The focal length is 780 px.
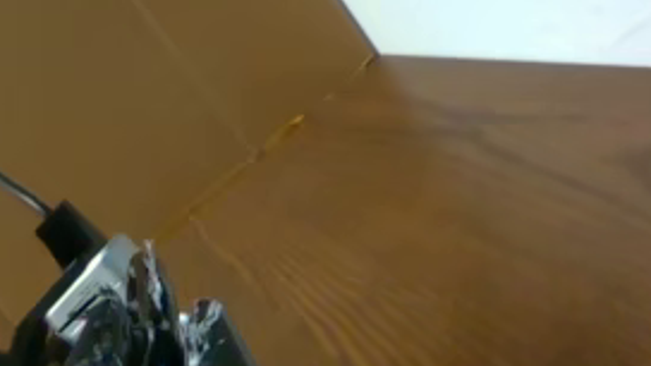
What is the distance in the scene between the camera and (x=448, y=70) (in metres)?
0.912

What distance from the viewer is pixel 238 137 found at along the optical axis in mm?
1030

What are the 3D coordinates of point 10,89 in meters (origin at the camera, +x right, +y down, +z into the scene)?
(-0.382, -0.111, 0.895)

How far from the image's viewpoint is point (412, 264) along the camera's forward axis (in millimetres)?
660

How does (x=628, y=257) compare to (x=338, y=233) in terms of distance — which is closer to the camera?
(x=628, y=257)

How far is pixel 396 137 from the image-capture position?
2.820ft

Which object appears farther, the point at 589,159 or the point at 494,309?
the point at 589,159

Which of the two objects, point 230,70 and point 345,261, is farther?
point 230,70

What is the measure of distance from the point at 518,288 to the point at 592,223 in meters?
0.068

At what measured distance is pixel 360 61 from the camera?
107.8 centimetres

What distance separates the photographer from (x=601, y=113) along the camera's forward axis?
683mm

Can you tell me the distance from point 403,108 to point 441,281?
31.7 cm

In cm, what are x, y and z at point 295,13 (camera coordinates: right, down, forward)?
(-4.0, -22.4, 102.9)

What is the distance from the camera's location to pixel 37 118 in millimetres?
915

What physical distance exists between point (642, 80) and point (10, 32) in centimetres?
66.3

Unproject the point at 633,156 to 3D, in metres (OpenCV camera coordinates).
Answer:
(0.213, -0.022, 0.619)

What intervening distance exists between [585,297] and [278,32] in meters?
0.599

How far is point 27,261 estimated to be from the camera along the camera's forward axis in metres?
0.943

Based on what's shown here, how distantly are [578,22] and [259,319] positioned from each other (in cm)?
37.8

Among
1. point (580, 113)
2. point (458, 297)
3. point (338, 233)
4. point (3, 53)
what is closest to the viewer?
point (458, 297)

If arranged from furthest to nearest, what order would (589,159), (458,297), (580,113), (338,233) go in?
1. (338,233)
2. (580,113)
3. (589,159)
4. (458,297)

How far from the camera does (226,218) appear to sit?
0.936m

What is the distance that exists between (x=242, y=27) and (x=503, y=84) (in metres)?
0.351
